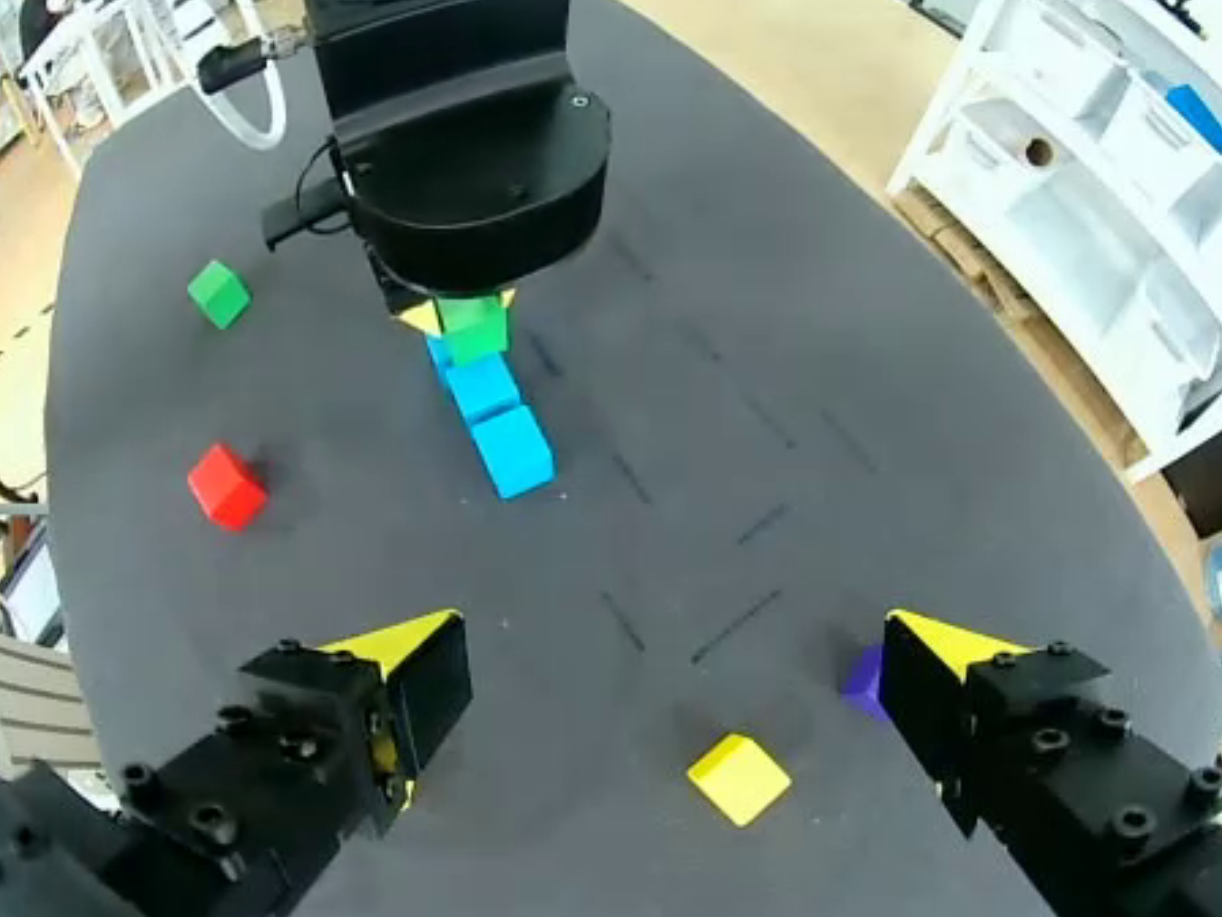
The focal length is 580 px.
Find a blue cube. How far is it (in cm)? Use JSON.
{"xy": [510, 444], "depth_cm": 25.7}
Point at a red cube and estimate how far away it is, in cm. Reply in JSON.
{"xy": [227, 491], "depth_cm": 21.6}
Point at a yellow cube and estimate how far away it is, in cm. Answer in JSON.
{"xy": [736, 776], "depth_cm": 20.4}
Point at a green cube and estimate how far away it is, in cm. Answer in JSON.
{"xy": [221, 295], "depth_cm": 26.8}
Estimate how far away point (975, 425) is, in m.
0.341
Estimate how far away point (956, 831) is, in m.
0.225
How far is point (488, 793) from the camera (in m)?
0.208
